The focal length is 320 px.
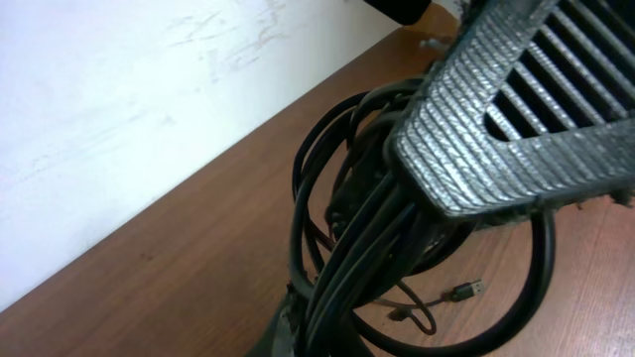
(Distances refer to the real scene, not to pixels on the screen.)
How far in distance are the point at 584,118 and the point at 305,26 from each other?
589 millimetres

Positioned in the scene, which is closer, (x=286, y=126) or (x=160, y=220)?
(x=160, y=220)

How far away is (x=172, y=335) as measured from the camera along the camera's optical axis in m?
0.331

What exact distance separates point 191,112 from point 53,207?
0.667 ft

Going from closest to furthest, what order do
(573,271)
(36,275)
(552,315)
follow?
(552,315), (573,271), (36,275)

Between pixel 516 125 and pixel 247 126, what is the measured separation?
0.540 metres

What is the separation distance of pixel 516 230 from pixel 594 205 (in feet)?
0.349

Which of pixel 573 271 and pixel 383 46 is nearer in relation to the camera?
pixel 573 271

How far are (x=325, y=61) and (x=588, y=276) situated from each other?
0.537 metres

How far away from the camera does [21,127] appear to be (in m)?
0.321

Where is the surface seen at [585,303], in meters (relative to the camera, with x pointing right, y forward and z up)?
(0.258, 0.308, -0.121)

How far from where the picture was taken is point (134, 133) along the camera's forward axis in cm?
41.2

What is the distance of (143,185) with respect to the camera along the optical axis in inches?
17.68

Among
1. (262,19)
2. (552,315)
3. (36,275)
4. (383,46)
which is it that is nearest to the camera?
(552,315)

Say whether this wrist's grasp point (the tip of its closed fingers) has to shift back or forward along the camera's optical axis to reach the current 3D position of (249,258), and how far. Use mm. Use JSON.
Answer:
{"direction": "forward", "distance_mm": 291}

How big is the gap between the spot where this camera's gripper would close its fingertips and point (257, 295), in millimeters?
281

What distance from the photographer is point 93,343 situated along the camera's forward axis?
1.094ft

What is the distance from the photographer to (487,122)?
45 mm

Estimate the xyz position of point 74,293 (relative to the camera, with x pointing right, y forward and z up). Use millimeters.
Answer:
(-288, 377, -135)

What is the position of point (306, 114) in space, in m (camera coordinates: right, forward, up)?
(-0.022, 0.587, 0.117)

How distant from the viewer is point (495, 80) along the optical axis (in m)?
0.046

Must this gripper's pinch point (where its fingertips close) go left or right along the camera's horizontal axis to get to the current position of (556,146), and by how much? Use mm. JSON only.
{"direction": "right", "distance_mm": 34}

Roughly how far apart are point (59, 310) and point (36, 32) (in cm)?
29.7

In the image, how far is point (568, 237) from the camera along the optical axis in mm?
358

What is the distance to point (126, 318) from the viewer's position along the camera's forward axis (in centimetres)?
34.9

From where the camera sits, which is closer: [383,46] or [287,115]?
[287,115]

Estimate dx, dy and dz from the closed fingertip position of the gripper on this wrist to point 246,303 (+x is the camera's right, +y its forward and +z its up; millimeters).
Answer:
(-76, 251, -101)
